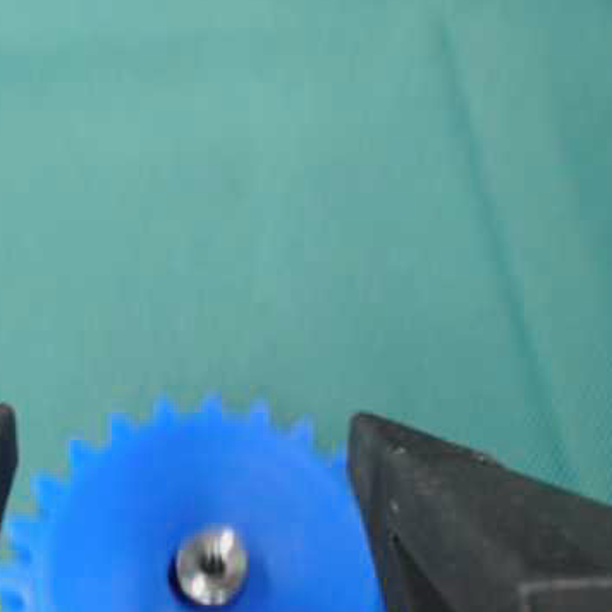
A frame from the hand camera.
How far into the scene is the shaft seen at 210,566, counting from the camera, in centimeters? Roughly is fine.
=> 19cm
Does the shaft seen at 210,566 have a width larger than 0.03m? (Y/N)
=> N
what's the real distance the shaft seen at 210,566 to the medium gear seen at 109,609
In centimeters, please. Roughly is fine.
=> 2cm
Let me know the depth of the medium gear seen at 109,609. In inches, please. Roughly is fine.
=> 7in
